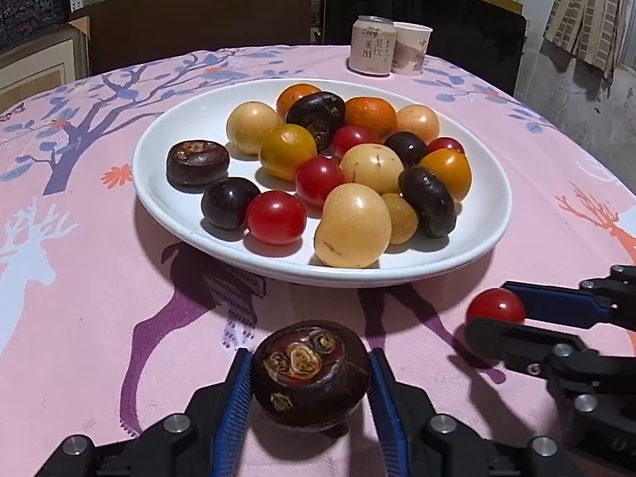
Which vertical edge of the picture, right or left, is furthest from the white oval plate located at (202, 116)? right
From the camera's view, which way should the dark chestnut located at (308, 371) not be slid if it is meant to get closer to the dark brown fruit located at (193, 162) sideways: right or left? right
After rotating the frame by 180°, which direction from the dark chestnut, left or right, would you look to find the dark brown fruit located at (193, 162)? right
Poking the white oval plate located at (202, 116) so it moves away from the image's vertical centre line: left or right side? right
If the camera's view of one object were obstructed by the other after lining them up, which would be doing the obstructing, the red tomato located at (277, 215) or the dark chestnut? the dark chestnut
